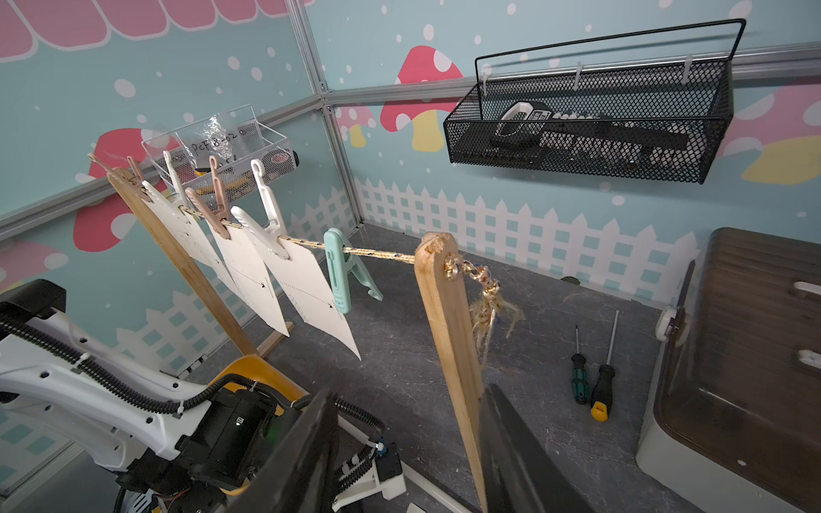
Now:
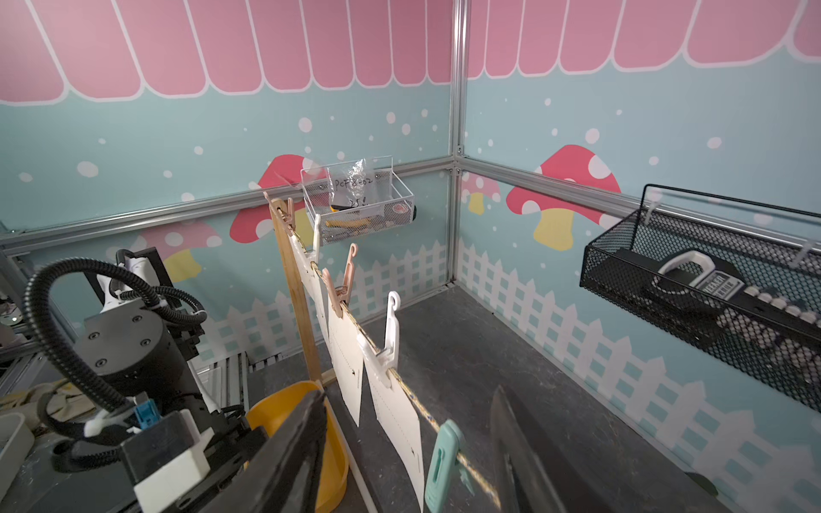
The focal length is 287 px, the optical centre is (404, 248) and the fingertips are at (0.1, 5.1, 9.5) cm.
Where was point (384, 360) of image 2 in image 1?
[271, 229]
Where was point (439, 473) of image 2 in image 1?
[336, 274]
